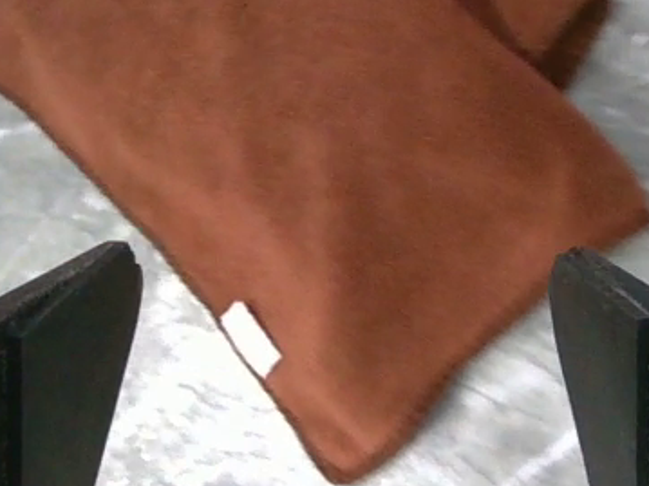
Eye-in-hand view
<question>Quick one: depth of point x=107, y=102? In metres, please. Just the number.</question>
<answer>0.298</answer>
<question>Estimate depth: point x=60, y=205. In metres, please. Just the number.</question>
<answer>0.334</answer>
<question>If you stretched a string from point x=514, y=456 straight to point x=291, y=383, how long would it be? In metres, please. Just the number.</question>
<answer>0.077</answer>
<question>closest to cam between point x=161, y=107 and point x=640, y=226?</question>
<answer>point x=640, y=226</answer>
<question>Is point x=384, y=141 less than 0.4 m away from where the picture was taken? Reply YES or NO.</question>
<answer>YES</answer>
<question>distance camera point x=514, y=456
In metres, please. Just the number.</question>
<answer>0.252</answer>
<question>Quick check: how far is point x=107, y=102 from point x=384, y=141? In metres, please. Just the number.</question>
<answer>0.118</answer>
